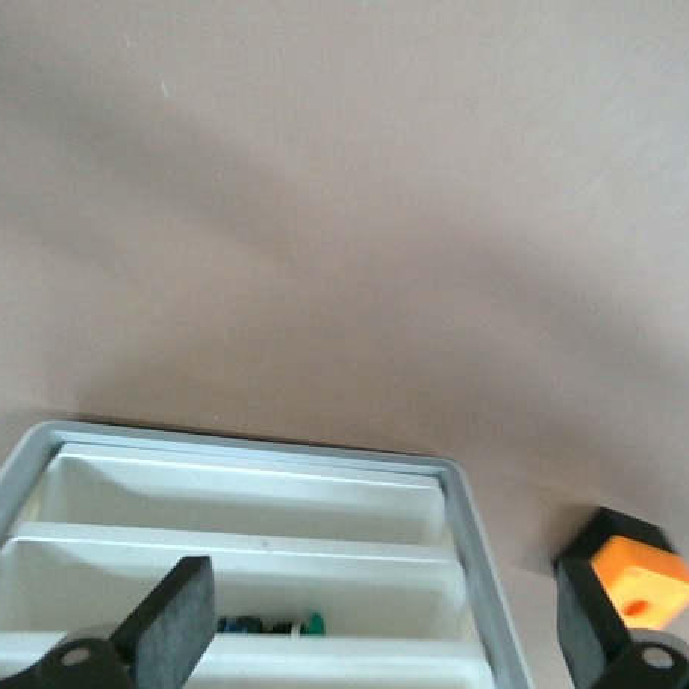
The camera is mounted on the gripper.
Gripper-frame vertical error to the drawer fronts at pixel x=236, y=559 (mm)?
Down by 61 millimetres.
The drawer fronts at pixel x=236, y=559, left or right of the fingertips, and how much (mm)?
Left by 96 millimetres.
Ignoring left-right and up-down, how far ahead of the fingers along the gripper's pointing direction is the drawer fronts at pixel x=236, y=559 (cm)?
Roughly 16.6 centimetres.
